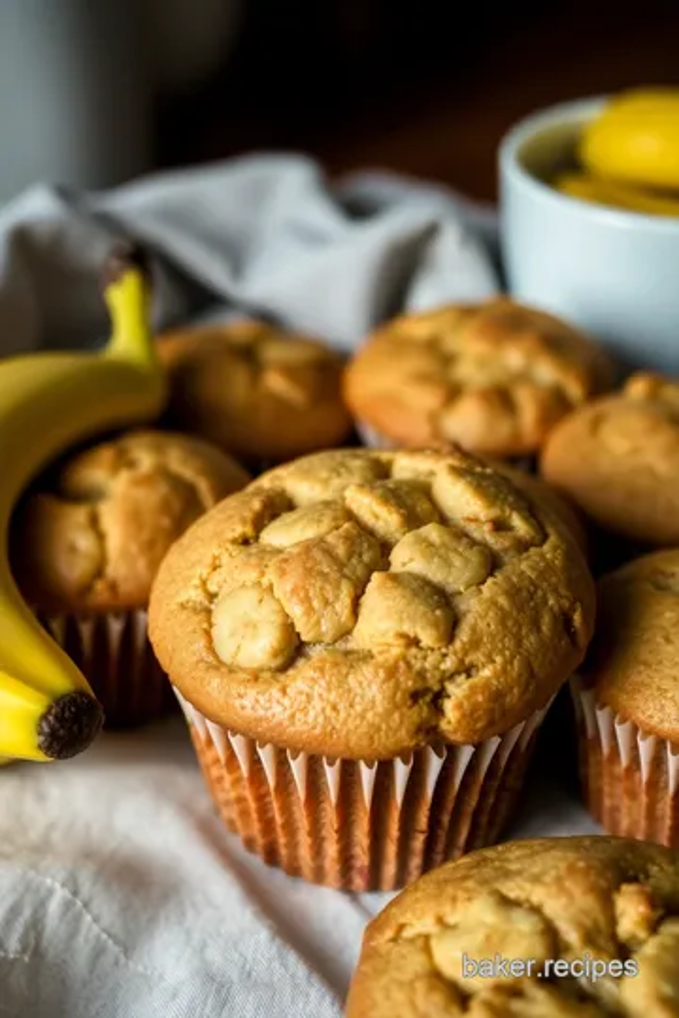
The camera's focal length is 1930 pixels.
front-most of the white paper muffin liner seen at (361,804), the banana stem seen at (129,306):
white paper muffin liner
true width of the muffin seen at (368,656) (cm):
8.0
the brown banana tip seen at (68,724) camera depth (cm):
32.1
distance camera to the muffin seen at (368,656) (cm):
33.5
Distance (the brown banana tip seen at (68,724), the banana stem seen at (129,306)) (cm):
14.9
